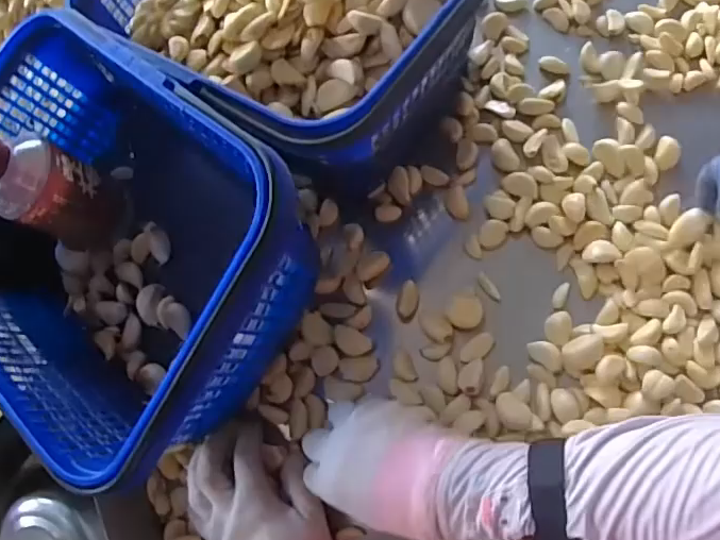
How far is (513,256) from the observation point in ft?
1.698

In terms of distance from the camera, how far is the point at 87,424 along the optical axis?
1.397ft

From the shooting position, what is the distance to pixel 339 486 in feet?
1.348

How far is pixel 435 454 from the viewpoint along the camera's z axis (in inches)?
15.25

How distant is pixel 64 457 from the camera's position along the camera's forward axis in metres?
0.365

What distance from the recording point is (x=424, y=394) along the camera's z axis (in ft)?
1.621

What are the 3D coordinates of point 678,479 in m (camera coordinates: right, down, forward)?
(0.165, 0.111, 0.301)

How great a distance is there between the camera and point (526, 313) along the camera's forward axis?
1.638 feet

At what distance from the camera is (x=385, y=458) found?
39.9cm

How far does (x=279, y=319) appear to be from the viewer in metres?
0.443
